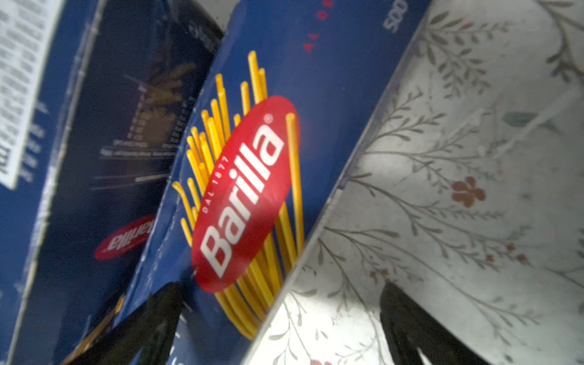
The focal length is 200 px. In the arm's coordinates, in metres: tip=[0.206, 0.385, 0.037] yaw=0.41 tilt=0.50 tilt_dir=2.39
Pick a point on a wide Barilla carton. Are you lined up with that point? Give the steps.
Wide Barilla carton: at (307, 58)
Going straight down, the gripper lands at: (279, 294)
Offset right in the image ≈ 0.014 m
Offset up in the image ≈ 0.091 m
Image right, in the arm's axes = (cos(yaw), sin(yaw)) = (cos(0.41), sin(0.41)) = (0.917, 0.399)
Image up, in the arm's axes = (-sin(yaw), cos(yaw)) = (-0.399, 0.917)
Move = offset right × image right + offset up × image up = 0.014 × (0.917, 0.399) + 0.091 × (-0.399, 0.917) = (-0.023, 0.089) m
Target = tip + move = (0.206, 0.385) + (-0.023, 0.089) = (0.183, 0.474) m
Length of the move = √((-0.023)² + 0.089²) = 0.092 m
Lined up (within 0.02 m)? 0.092 ≥ 0.02, so no
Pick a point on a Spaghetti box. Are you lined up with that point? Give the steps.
Spaghetti box: at (104, 66)
Going straight down, the gripper lands at: (279, 294)
Offset right in the image ≈ -0.038 m
Offset up in the image ≈ 0.080 m
Image right, in the arm's axes = (cos(yaw), sin(yaw)) = (cos(0.41), sin(0.41)) = (0.917, 0.399)
Image up, in the arm's axes = (-sin(yaw), cos(yaw)) = (-0.399, 0.917)
Move = offset right × image right + offset up × image up = -0.038 × (0.917, 0.399) + 0.080 × (-0.399, 0.917) = (-0.067, 0.058) m
Target = tip + move = (0.206, 0.385) + (-0.067, 0.058) = (0.139, 0.443) m
Length of the move = √((-0.067)² + 0.058²) = 0.089 m
Lined up (within 0.02 m)? 0.089 ≥ 0.02, so no
